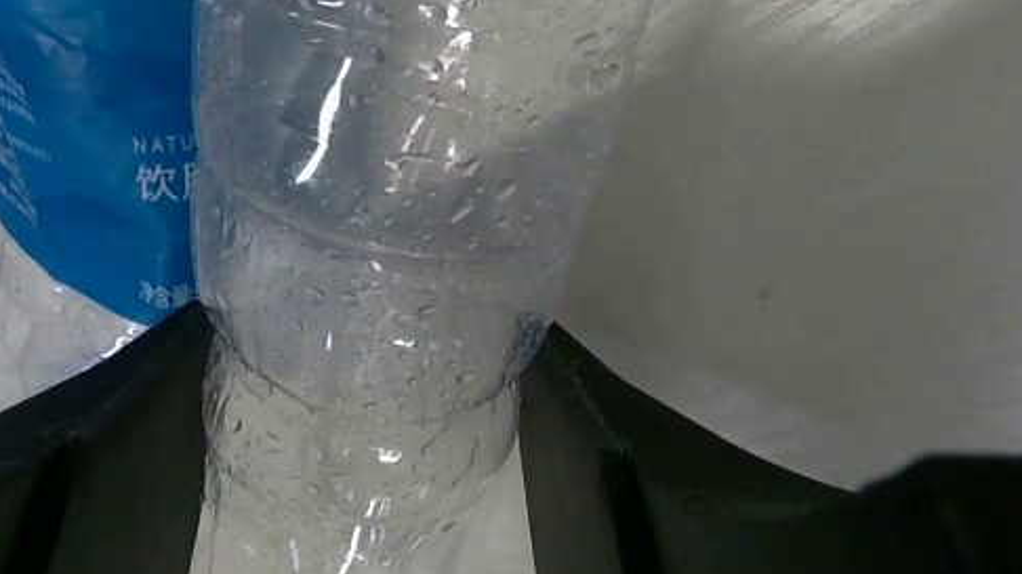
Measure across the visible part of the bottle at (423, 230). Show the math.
Actual size ≈ 6.6 cm
Endpoints: (193, 221), (576, 236)
Size in the image = √((576 - 193)² + (236 - 221)²) = 383 px
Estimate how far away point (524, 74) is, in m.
0.123
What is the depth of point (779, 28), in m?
0.121
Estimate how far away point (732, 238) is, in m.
0.134
